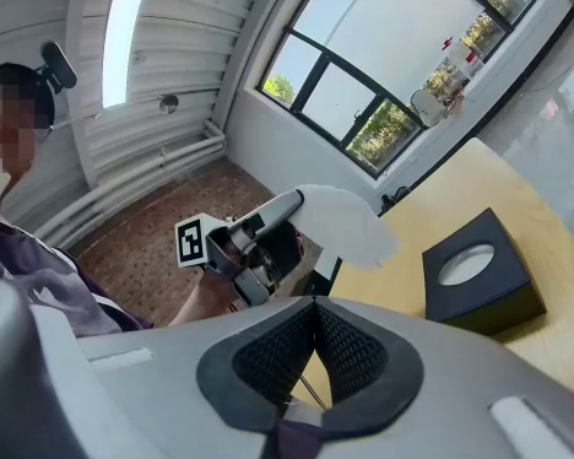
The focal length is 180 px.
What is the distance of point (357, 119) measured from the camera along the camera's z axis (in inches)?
74.62

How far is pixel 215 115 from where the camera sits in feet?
7.560

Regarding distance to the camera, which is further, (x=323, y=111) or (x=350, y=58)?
(x=323, y=111)

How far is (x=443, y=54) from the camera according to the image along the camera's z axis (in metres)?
0.973

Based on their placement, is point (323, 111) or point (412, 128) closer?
point (412, 128)

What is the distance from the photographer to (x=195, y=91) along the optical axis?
1780 millimetres

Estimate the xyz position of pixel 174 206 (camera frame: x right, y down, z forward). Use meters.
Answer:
(-1.290, -0.227, 2.008)

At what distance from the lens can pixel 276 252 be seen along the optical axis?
0.884 ft

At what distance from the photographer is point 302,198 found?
0.782 ft

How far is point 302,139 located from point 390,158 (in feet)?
3.848

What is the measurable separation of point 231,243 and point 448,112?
2.220m

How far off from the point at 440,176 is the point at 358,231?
1.289ft

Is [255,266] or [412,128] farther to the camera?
[412,128]

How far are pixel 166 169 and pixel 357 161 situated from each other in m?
2.329

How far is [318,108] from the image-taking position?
2.026m

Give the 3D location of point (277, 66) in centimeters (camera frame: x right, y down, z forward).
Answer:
(-19.4, -208.3, 188.2)

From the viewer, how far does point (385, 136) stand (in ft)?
6.149

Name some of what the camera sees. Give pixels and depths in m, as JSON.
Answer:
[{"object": "tissue", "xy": [347, 221], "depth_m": 0.233}]
